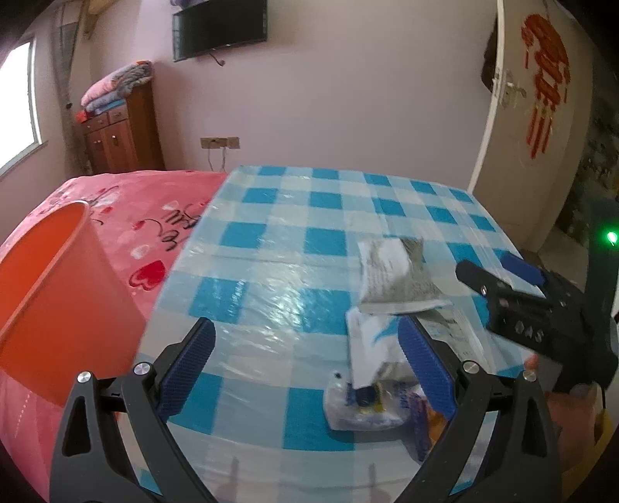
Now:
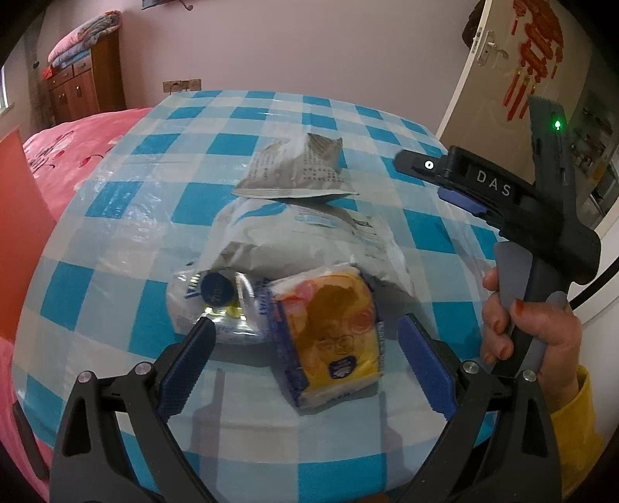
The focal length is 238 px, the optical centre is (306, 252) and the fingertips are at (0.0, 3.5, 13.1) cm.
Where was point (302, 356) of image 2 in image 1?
[431, 430]
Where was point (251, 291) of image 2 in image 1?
[392, 392]
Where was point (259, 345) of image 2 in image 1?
[397, 427]
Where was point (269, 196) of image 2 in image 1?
[389, 311]
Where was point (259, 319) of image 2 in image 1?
[400, 411]
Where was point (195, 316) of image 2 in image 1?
[353, 417]
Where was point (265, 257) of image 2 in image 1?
[407, 370]
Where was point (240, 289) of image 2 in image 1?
[381, 391]
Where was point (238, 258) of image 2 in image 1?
[388, 373]
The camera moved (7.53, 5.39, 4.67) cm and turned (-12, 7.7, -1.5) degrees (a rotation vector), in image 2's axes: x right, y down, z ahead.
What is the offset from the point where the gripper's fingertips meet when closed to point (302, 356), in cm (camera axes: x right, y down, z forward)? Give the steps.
Same point in image 1: (431, 430)
Lens distortion: too large to triangulate
Estimated depth: about 11.5 cm
Right of the camera: about -0.2 cm
Down from the camera: about 5.4 cm
From the fingertips = (right, down, depth) - fingertips = (-0.2, 5.4, 11.5) - (0.0, 3.5, 13.1) = (-0.2, 1.9, -1.6) cm
Would closing now pinch that exact spot? maybe
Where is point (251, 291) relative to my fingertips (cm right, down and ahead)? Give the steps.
Same point in image 1: (392, 392)
Lens distortion: too large to triangulate
Estimated depth: about 14.1 cm
Right of the camera = (x - centre x) * depth / focal length = (251 - 306) * 14.1 / 238 = -3.3 cm
Down from the camera = (y - centre y) * depth / focal length = (291 - 252) * 14.1 / 238 = 2.3 cm
From the fingertips = (right, down, depth) - fingertips = (-3.3, 2.3, 14.1) - (0.0, 3.5, 13.1) = (-3.3, -1.2, 1.0) cm
Would closing now pinch that exact spot? maybe
